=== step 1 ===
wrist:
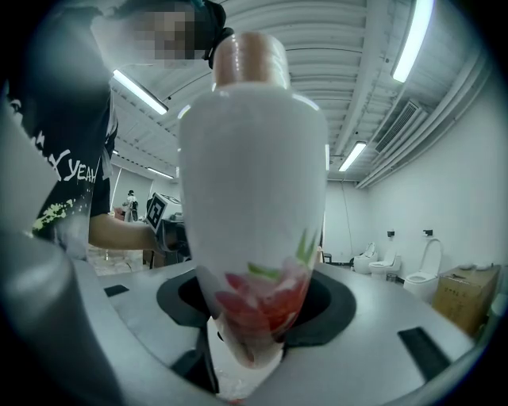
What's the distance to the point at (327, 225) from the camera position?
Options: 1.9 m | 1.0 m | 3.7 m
3.7 m
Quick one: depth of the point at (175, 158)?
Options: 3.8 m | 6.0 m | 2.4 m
3.8 m
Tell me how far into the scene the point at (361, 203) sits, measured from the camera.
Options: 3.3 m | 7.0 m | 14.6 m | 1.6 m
3.3 m
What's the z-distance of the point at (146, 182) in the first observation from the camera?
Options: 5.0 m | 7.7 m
5.0 m
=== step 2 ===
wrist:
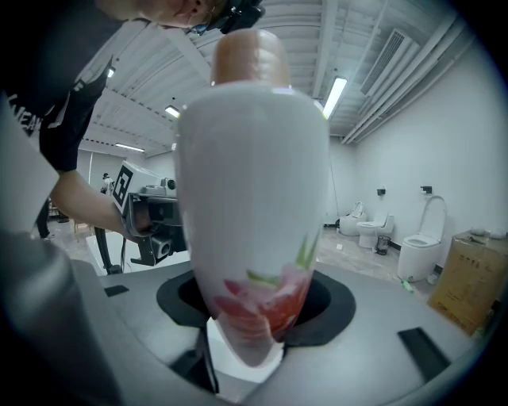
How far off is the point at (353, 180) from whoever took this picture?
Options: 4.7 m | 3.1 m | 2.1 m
3.1 m
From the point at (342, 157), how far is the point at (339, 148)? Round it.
0.3 m
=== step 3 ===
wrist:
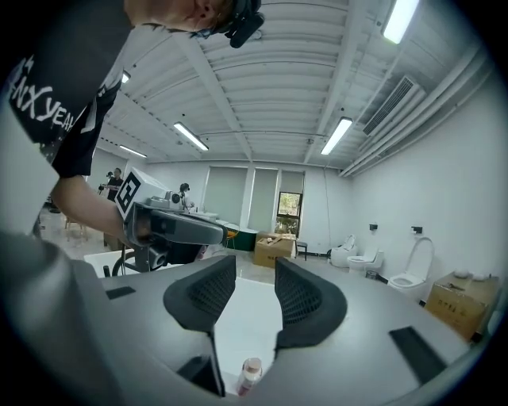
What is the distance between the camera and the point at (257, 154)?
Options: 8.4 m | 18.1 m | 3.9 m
3.9 m
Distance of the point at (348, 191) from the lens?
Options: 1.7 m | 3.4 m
3.4 m
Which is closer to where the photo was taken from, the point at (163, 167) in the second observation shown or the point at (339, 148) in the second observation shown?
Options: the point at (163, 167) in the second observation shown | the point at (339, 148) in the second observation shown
the point at (339, 148) in the second observation shown
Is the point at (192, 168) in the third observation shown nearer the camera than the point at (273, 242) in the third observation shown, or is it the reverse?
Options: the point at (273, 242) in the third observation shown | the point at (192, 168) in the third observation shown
the point at (273, 242) in the third observation shown
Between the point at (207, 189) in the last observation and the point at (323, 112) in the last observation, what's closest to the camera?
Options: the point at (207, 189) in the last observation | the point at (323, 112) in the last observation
the point at (323, 112) in the last observation
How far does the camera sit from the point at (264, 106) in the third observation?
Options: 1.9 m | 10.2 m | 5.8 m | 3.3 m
1.9 m
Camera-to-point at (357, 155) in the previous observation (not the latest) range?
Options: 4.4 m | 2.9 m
2.9 m
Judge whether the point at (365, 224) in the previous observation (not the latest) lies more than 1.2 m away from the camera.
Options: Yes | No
Yes
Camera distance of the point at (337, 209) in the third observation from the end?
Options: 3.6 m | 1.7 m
3.6 m
